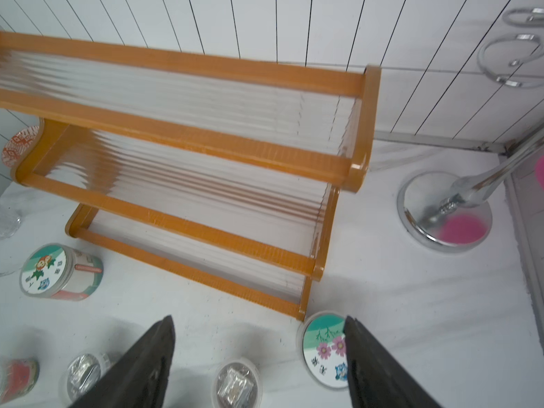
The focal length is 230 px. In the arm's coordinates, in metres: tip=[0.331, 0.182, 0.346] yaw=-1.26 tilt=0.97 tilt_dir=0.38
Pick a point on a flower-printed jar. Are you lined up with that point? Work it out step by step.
Flower-printed jar: at (62, 273)
Going straight down, the gripper lands at: (276, 337)
Offset right in the image ~ -0.348 m
Offset up in the image ~ 0.082 m
Image right, in the arm's axes = (cos(yaw), sin(yaw)) = (cos(-1.26), sin(-1.26)) = (0.306, -0.952)
Image up, in the arm's axes = (-sin(yaw), cos(yaw)) = (0.952, 0.306)
Move = offset right * image right + offset up * image up = -0.348 * (0.306, -0.952) + 0.082 * (0.952, 0.306) = (-0.028, 0.356) m
Target = tip + move = (0.331, 0.182) + (-0.028, 0.356) = (0.303, 0.538) m
Distance to move = sqrt((-0.028)**2 + 0.356**2) = 0.357 m
Lined up (within 0.02 m)? 0.357 >= 0.02, so no
